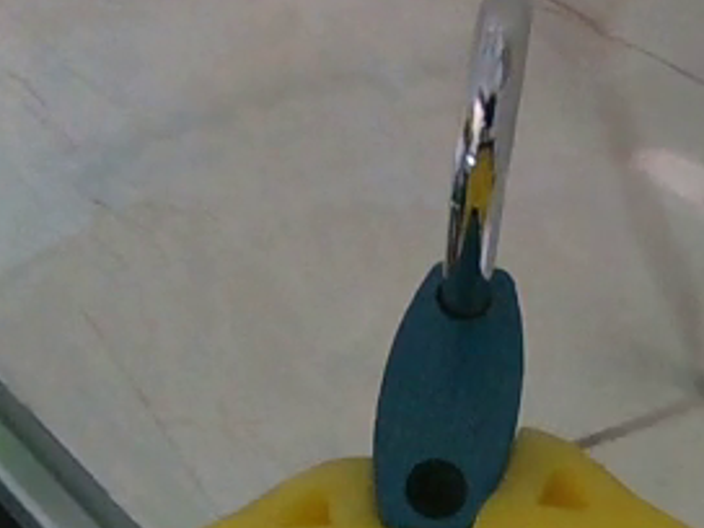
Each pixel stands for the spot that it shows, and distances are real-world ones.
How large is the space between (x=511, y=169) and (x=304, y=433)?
0.236 feet

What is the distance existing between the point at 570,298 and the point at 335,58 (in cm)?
5.1

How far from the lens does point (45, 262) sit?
23.2 centimetres

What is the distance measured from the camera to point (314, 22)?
15.4 centimetres

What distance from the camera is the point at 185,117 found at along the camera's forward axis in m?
0.183

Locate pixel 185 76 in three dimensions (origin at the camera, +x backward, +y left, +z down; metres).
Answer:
(-0.179, 0.029, -0.033)

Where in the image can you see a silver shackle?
[485,141]

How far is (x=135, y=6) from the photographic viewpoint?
0.182 meters

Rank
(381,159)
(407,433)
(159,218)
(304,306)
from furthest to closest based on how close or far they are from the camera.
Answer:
(159,218)
(304,306)
(381,159)
(407,433)

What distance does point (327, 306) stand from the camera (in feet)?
0.567

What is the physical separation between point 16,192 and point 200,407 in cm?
6.8

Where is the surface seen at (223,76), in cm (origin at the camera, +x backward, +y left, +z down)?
(-17.2, 2.2, -3.2)

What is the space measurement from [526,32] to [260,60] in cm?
5.3

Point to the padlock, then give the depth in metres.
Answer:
(446, 384), 0.087 metres

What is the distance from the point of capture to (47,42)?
0.671 feet

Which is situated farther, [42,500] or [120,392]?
[42,500]

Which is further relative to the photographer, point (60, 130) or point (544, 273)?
point (60, 130)

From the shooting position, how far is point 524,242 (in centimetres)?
14.0

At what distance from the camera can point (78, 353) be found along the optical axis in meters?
0.234
